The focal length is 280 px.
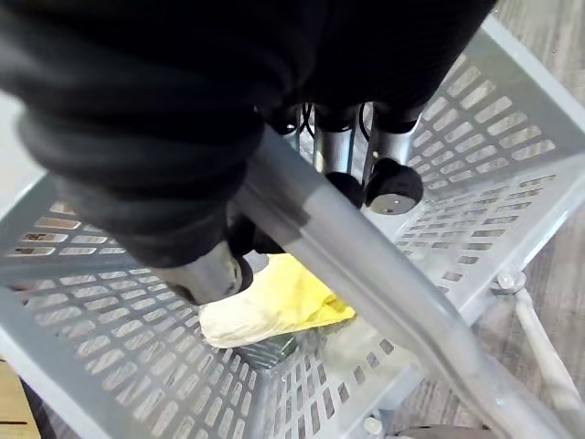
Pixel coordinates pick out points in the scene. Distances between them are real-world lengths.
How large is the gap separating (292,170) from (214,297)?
1.97 inches

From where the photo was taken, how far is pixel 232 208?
3.81 inches

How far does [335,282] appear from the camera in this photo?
85 mm

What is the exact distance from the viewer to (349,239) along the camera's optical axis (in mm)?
76

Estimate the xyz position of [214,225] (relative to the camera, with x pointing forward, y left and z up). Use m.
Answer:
(0.070, 0.018, 0.001)

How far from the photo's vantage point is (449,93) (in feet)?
0.77

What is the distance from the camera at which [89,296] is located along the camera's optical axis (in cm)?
24.3

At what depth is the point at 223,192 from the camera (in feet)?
0.21

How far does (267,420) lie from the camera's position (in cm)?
26.3

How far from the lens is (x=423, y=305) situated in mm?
79

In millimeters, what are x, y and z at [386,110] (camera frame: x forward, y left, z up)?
(106, -38, 46)

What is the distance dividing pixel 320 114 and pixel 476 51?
0.527 ft

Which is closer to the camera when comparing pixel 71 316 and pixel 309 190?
pixel 309 190

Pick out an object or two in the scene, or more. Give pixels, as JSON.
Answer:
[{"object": "corn", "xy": [277, 299]}]

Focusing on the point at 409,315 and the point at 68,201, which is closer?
the point at 68,201

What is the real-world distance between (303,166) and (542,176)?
21.8 centimetres

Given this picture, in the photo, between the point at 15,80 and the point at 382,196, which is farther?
the point at 382,196

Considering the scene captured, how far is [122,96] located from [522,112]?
10.27 inches
